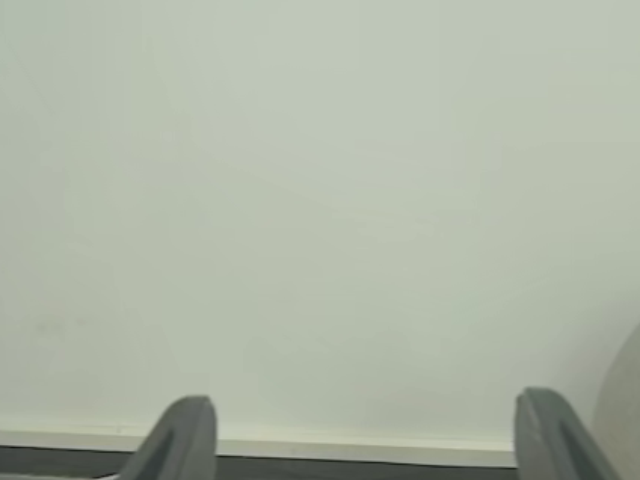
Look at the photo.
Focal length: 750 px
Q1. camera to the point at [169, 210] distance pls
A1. 29.4 inches.

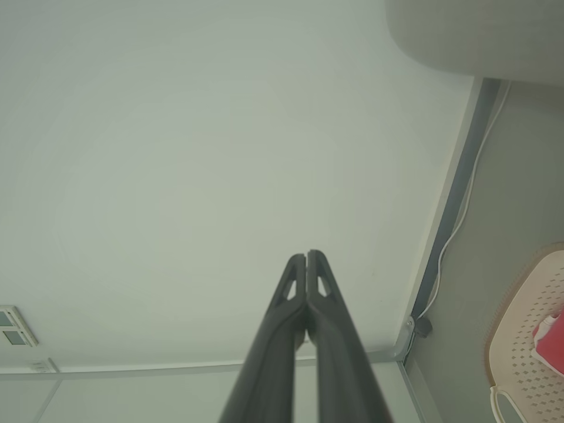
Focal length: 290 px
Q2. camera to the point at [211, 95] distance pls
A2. 25.5 inches.

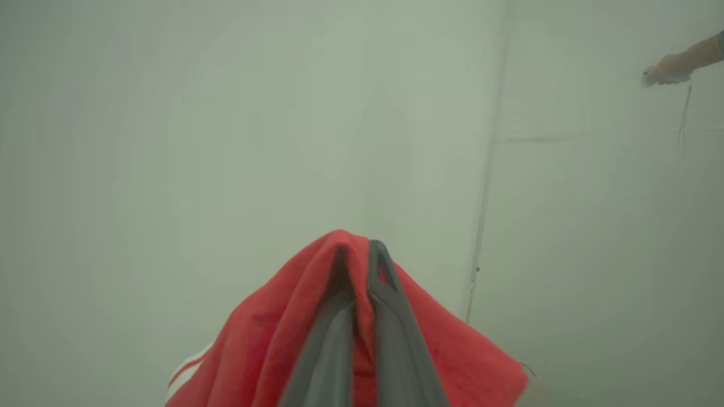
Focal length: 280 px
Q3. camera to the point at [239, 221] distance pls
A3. 17.4 inches.

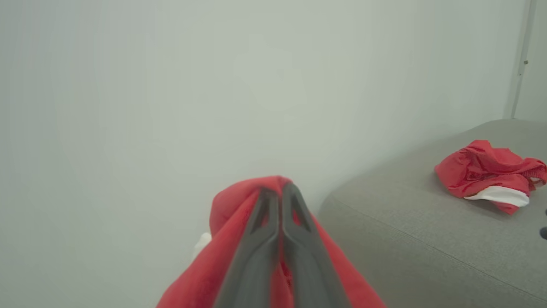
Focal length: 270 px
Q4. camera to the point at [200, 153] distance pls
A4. 24.7 inches.

